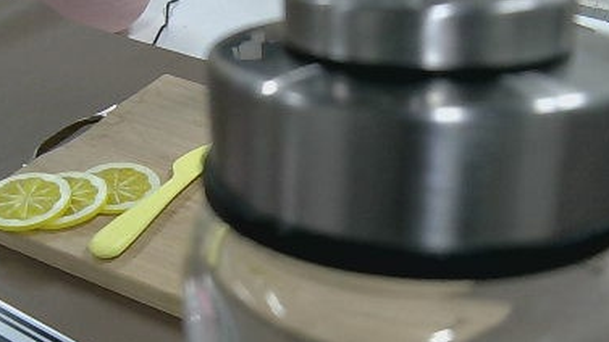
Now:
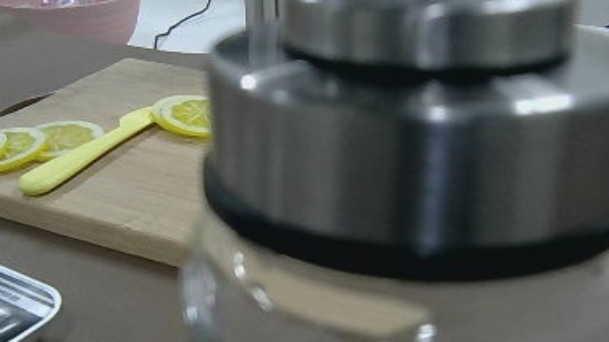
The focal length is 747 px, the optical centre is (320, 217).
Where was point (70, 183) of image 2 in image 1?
[136, 244]
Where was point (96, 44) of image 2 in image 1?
[126, 43]
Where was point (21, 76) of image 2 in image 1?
[58, 84]
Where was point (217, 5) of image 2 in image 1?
out of view
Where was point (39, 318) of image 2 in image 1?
out of view
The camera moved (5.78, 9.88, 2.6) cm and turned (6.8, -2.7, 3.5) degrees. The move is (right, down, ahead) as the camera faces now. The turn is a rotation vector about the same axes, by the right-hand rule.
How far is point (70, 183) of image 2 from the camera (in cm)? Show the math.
In image 1: (136, 244)
Lens distortion: small
With the camera's turn undone = (136, 244) rotated by (-6.8, 2.7, -3.5) degrees = (176, 343)
Shift in y = 343 - 183 = 160 px
Pixels from centre = 343 - 217 = 126 px
Depth = (focal length * move down - pixels from centre * move ahead) / shift = (747 * 9.88 - 126 * 2.6) / 160 = (7380.36 - 327.6) / 160 = 7052.76 / 160 = 44.1 cm
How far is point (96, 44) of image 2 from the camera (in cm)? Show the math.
In image 1: (126, 43)
Lens distortion: small
With the camera's turn undone = (126, 43) rotated by (-6.8, 2.7, -3.5) degrees = (159, 146)
Shift in y = 146 - 44 = 102 px
Pixels from centre = 146 - 217 = -71 px
Depth = (focal length * move down - pixels from centre * move ahead) / shift = (747 * 9.88 - (-71) * 2.6) / 102 = (7380.36 - (-184.6)) / 102 = 7564.96 / 102 = 74.2 cm
